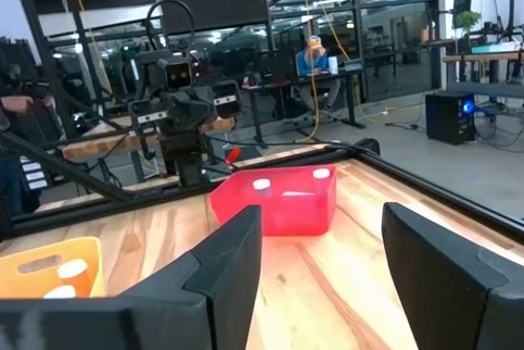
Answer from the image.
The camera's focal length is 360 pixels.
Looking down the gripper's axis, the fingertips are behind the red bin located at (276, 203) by 35.4 cm.
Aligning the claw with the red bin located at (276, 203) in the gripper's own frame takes 4.1 cm left and 17.7 cm down.
